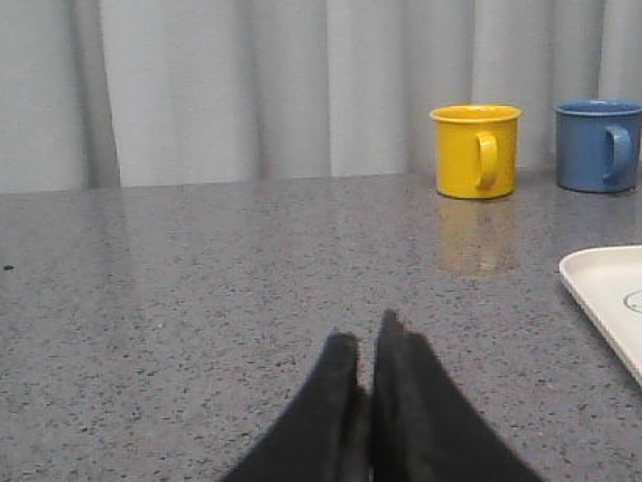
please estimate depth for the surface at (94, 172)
That's 75.3 centimetres.

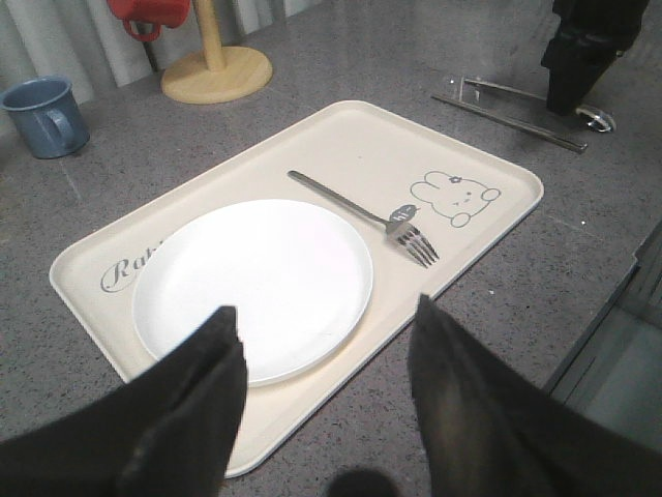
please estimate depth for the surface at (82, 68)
That's 66.5 centimetres.

